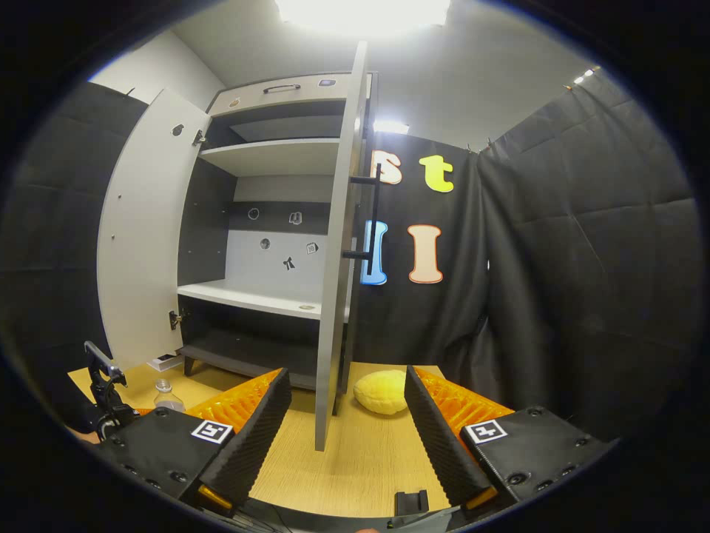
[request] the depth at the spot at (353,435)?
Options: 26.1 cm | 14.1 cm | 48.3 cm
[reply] 48.3 cm
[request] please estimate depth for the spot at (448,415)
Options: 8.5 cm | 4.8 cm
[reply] 8.5 cm
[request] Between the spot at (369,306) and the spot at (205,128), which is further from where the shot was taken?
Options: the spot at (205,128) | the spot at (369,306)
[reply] the spot at (369,306)
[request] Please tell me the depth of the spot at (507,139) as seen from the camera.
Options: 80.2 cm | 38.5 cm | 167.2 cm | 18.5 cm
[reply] 80.2 cm
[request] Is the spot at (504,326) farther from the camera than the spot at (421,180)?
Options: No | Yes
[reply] No
